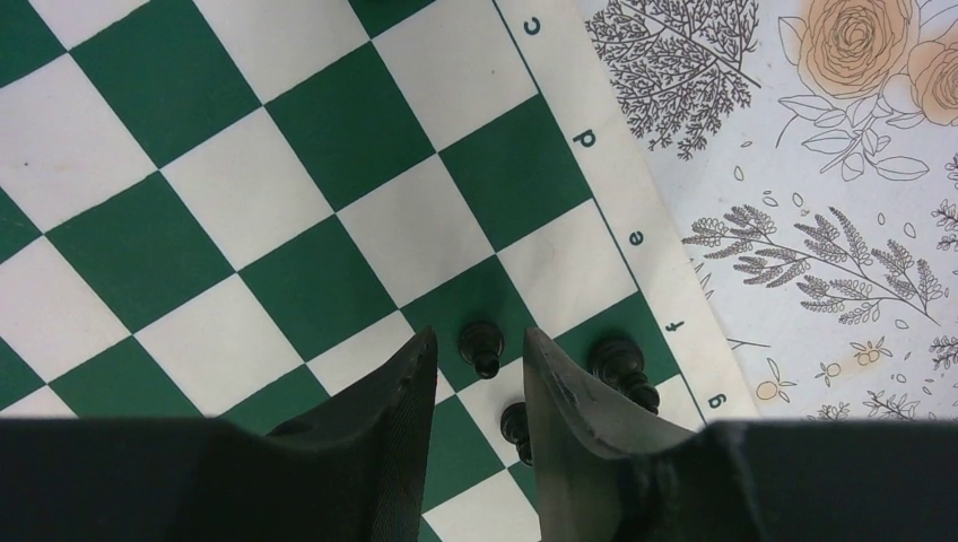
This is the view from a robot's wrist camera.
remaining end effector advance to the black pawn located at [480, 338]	0.8 centimetres
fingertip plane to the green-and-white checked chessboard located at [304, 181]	3.6 centimetres
